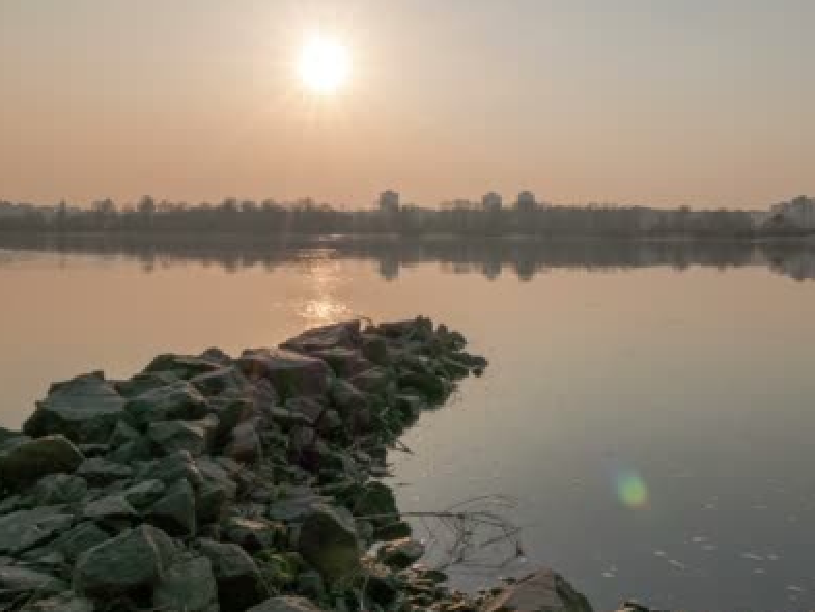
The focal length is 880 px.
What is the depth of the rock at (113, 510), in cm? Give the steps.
Endpoints: (81, 512), (138, 512)
Actual size: about 37.6 cm
Apparent size = 138 - 81 = 57 px
Distance = focal length * actual size / apparent size = 880 * 37.6 / 57 = 580.5 cm
